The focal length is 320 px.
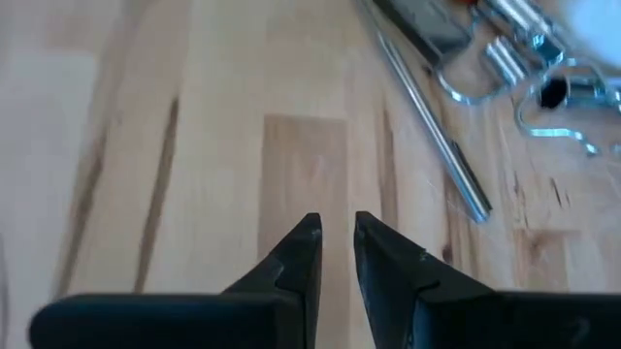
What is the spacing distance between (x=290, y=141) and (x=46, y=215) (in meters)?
0.11

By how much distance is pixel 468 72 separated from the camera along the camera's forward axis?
177 millimetres

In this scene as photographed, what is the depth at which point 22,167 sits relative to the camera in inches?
5.57

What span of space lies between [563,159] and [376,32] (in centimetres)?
12.3

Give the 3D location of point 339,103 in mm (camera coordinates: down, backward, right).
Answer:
(-38, -165, 16)

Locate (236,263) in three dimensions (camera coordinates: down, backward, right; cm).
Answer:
(3.9, -14.0, -3.2)

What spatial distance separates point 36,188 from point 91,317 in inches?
5.65

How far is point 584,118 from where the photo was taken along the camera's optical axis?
176 mm

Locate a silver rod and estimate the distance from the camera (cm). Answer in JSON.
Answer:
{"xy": [432, 127], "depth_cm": 16.6}

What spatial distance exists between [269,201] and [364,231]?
65 millimetres

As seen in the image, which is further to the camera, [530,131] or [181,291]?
[530,131]

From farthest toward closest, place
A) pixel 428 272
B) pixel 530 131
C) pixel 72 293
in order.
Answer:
pixel 530 131, pixel 72 293, pixel 428 272

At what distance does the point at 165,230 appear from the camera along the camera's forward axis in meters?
0.14

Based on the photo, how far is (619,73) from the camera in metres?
0.17

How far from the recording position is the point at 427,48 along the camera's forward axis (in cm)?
16.5

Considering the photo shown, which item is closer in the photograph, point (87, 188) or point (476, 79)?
point (87, 188)

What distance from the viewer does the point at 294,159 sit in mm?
155

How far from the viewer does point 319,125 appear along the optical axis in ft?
0.53
